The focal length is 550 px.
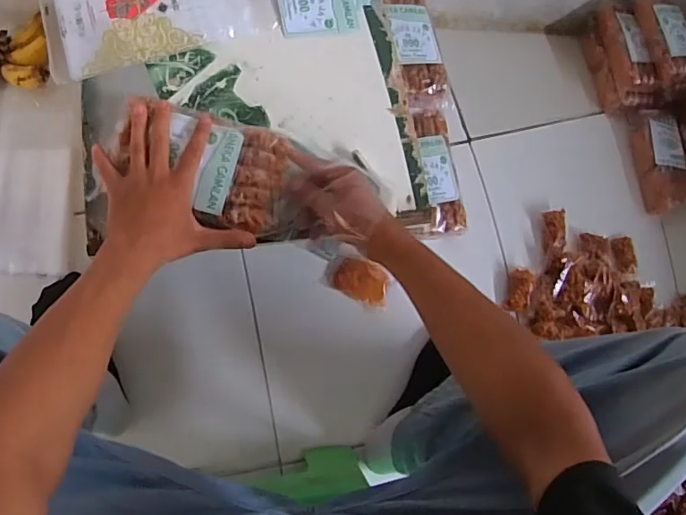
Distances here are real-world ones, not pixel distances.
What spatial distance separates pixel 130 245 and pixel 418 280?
25.5cm

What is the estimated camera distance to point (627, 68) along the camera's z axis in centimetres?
88.4

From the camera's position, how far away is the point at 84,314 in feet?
1.180

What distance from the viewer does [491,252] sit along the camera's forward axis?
2.743ft

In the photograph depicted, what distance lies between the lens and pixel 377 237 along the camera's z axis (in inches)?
19.84

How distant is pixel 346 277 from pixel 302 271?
6.3 cm

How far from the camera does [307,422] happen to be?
0.733 metres

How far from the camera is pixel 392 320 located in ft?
2.592

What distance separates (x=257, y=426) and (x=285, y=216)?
302mm

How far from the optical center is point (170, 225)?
50.0 centimetres

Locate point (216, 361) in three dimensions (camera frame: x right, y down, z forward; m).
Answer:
(-0.158, 0.137, 0.695)

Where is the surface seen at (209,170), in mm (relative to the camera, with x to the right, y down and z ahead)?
(-135, -88, 543)

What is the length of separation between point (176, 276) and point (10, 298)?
9.34 inches

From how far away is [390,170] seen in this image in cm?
64.0

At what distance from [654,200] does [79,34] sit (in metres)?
1.002

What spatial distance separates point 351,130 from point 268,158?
0.409 feet

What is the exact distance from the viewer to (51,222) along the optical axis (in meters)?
0.672

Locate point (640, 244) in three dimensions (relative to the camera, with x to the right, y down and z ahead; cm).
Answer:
(56.9, 0.2, 92.3)
